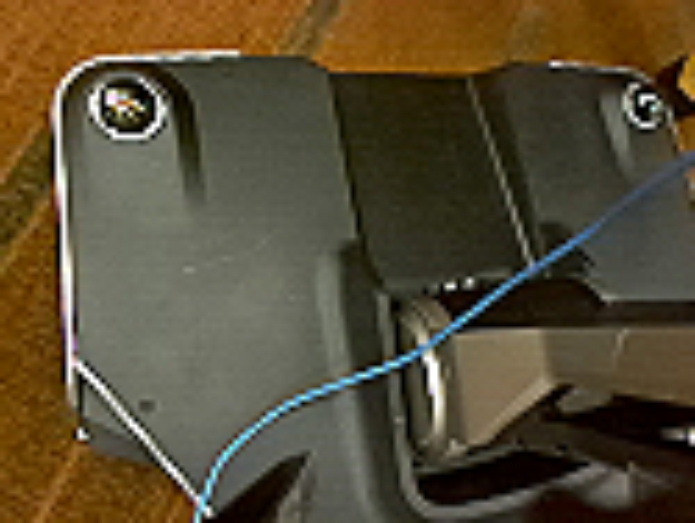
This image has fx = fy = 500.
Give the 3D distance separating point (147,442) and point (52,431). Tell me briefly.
Taking depth into account, point (147,442) and point (52,431) are 13.7 inches apart.

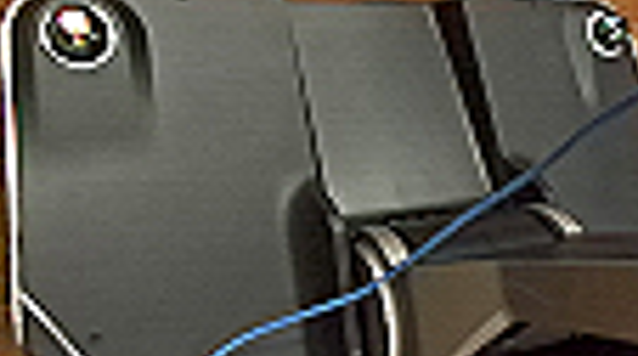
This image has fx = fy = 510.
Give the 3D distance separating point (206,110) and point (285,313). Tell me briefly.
Taking depth into account, point (206,110) and point (285,313) are 7.0 inches apart.

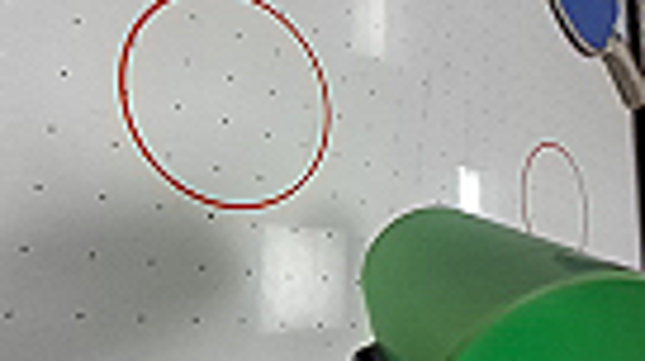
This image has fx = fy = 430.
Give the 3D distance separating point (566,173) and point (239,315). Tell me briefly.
Taking depth into account, point (566,173) and point (239,315) are 14.7 inches apart.

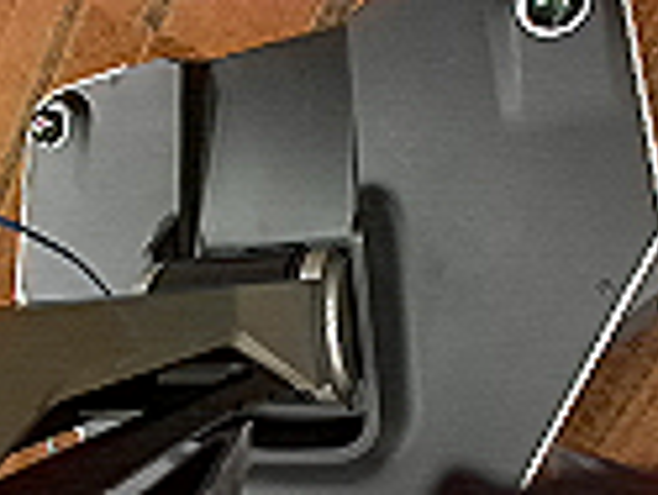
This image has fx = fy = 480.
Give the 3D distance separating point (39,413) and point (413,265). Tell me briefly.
Taking depth into account, point (39,413) and point (413,265) are 11.7 inches apart.

